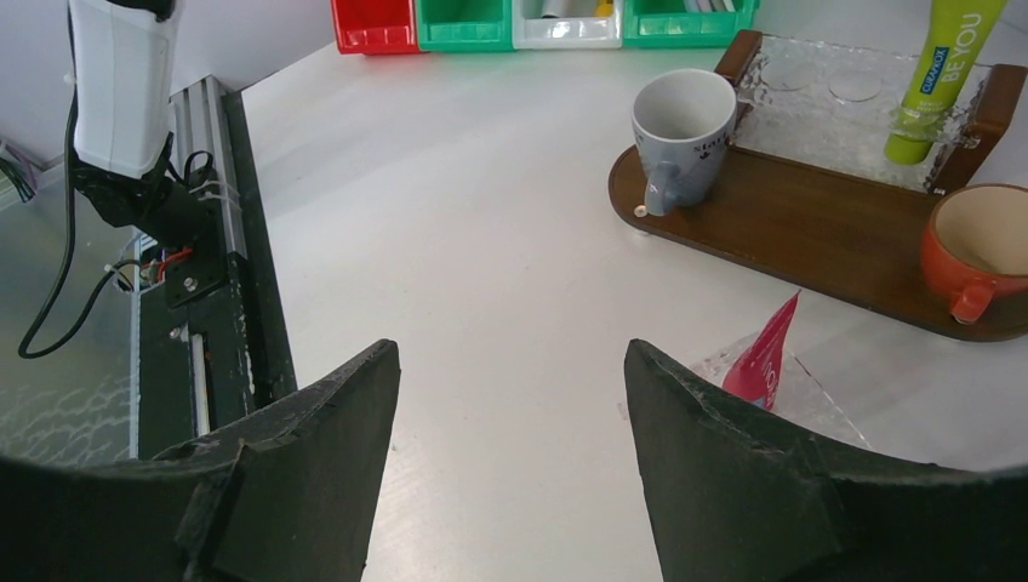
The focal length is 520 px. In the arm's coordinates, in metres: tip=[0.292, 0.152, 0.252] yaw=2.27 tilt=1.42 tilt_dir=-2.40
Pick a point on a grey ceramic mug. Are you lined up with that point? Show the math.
Grey ceramic mug: at (683, 121)
Where the gripper would land if it went straight down: (616, 488)
Gap right in the picture ≈ 0.082 m
Gap up in the picture ≈ 0.239 m
Picture right, in the arm's axes = (cos(yaw), sin(yaw)) = (cos(2.27), sin(2.27)) = (-0.644, 0.765)
Picture up, in the arm's axes = (-sin(yaw), cos(yaw)) = (-0.765, -0.644)
Move = gap right · picture right + gap up · picture up = 0.082 · (-0.644, 0.765) + 0.239 · (-0.765, -0.644) = (-0.236, -0.091) m
Goal = tip + move = (0.292, 0.152) + (-0.236, -0.091) = (0.056, 0.061) m
Distance to move = √((-0.236)² + (-0.091)²) = 0.253 m
Lined up (within 0.02 m)? 0.253 ≥ 0.02, so no
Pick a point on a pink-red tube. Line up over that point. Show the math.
Pink-red tube: at (761, 358)
Where the gripper would land if it went straight down: (616, 488)
Gap right in the picture ≈ 0.086 m
Gap up in the picture ≈ 0.034 m
Picture right, in the arm's axes = (cos(yaw), sin(yaw)) = (cos(2.27), sin(2.27)) = (-0.644, 0.765)
Picture up, in the arm's axes = (-sin(yaw), cos(yaw)) = (-0.765, -0.644)
Move = gap right · picture right + gap up · picture up = 0.086 · (-0.644, 0.765) + 0.034 · (-0.765, -0.644) = (-0.081, 0.044) m
Goal = tip + move = (0.292, 0.152) + (-0.081, 0.044) = (0.211, 0.196) m
Distance to move = √((-0.081)² + 0.044²) = 0.092 m
Lined up already (within 0.02 m)? 0.092 ≥ 0.02, so no
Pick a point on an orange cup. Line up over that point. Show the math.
Orange cup: at (984, 243)
Where the gripper would land if it went straight down: (616, 488)
Gap right in the picture ≈ 0.236 m
Gap up in the picture ≈ 0.115 m
Picture right, in the arm's axes = (cos(yaw), sin(yaw)) = (cos(2.27), sin(2.27)) = (-0.644, 0.765)
Picture up, in the arm's axes = (-sin(yaw), cos(yaw)) = (-0.765, -0.644)
Move = gap right · picture right + gap up · picture up = 0.236 · (-0.644, 0.765) + 0.115 · (-0.765, -0.644) = (-0.240, 0.106) m
Goal = tip + move = (0.292, 0.152) + (-0.240, 0.106) = (0.052, 0.258) m
Distance to move = √((-0.240)² + 0.106²) = 0.262 m
Lined up already (within 0.02 m)? 0.262 ≥ 0.02, so no
